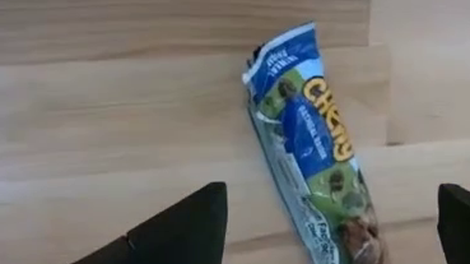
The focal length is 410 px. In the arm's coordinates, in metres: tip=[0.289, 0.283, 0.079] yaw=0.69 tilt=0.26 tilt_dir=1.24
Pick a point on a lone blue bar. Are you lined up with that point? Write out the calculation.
Lone blue bar: pixel (322, 166)
Where the gripper would land: (298, 158)
Gap right in the picture ≈ 0.009 m
Gap up in the picture ≈ -0.003 m
Picture right, in the arm's axes = (cos(yaw), sin(yaw)) = (cos(0.69), sin(0.69)) = (0.771, 0.637)
Picture up, in the arm's axes = (-sin(yaw), cos(yaw)) = (-0.637, 0.771)
Move = gap right × picture right + gap up × picture up = 0.009 × (0.771, 0.637) + (-0.003) × (-0.637, 0.771) = (0.009, 0.003) m
Target = tip + move = (0.289, 0.283) + (0.009, 0.003) = (0.298, 0.286) m
Distance to move = √(0.009² + 0.003²) = 0.009 m
Lined up (within 0.02 m)? 0.009 < 0.02, so yes
